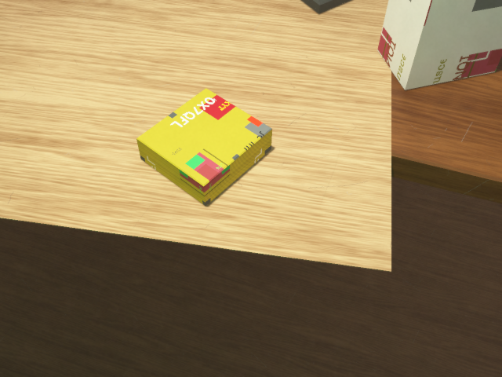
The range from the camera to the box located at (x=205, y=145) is 44.4 centimetres.
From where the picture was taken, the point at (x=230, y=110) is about 47.0 centimetres away.
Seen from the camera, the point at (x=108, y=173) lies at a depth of 46.0 centimetres.
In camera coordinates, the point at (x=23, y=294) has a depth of 112.2 centimetres.
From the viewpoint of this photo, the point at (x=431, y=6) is 45.7 centimetres away.
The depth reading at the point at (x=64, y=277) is 114.7 centimetres.
